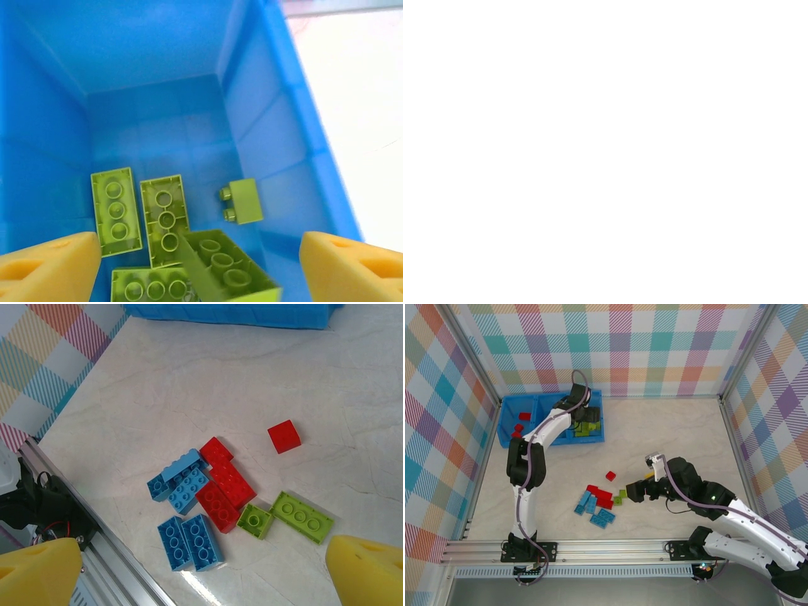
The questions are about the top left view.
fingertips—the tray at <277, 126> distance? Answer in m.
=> roughly 0.082 meters
